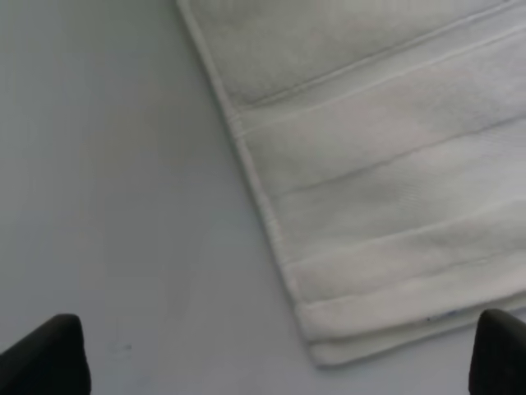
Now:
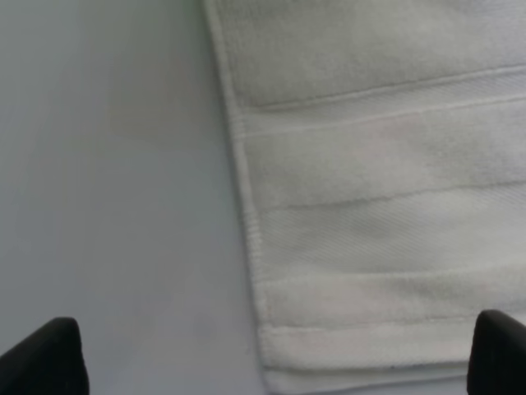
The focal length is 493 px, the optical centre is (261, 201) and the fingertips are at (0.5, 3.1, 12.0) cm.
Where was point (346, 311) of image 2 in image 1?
[372, 275]
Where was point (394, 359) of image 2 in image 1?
[427, 311]
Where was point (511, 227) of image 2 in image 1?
[513, 164]
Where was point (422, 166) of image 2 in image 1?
[415, 125]
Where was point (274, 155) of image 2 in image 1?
[275, 145]
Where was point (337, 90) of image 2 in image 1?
[320, 71]
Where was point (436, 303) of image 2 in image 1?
[456, 250]
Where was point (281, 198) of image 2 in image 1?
[289, 183]
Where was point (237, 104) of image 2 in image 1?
[232, 105]
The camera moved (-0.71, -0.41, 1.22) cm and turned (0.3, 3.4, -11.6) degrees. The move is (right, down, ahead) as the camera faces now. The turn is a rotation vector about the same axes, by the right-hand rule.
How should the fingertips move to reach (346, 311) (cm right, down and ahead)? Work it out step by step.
In image 1: (372, 275)
Lens distortion: small
Corrected for the turn = (372, 275) rotated by (-0.3, -3.4, 11.6) degrees = (325, 295)
Disparity in x = 325 − 346 = -21 px
Pixels from centre = 325 − 261 = 64 px
Depth = (focal length × move right − pixels from centre × move ahead) / disparity = (493 × (-0.71) − 64 × 1.22) / (-21) = (-350.03 − 78.08) / (-21) = -428.11 / (-21) = 20.4 cm
Right of the camera = (x − centre x) × depth / focal length = (346 − 261) × 20.4 / 493 = 3.5 cm
Down from the camera = (y − centre y) × depth / focal length = (311 − 201) × 20.4 / 493 = 4.6 cm
From the fingertips = (right, down, depth) − fingertips = (3.5, 4.6, 20.4) − (0.5, 3.1, 12.0) = (3.0, 1.5, 8.4) cm
Would the fingertips close on that exact spot? no
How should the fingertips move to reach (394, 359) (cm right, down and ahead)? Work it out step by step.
In image 1: (427, 311)
Lens distortion: small
Corrected for the turn = (427, 311) rotated by (-0.3, -3.4, 11.6) degrees = (370, 340)
Disparity in x = 370 − 394 = -24 px
Pixels from centre = 370 − 261 = 109 px
Depth = (focal length × move right − pixels from centre × move ahead) / disparity = (493 × (-0.71) − 109 × 1.22) / (-24) = (-350.03 − 132.98) / (-24) = -483.01 / (-24) = 20.1 cm
Right of the camera = (x − centre x) × depth / focal length = (394 − 261) × 20.1 / 493 = 5.4 cm
Down from the camera = (y − centre y) × depth / focal length = (359 − 201) × 20.1 / 493 = 6.4 cm
From the fingertips = (right, down, depth) − fingertips = (5.4, 6.4, 20.1) − (0.5, 3.1, 12.0) = (4.9, 3.3, 8.1) cm
Would the fingertips close on that exact spot? no
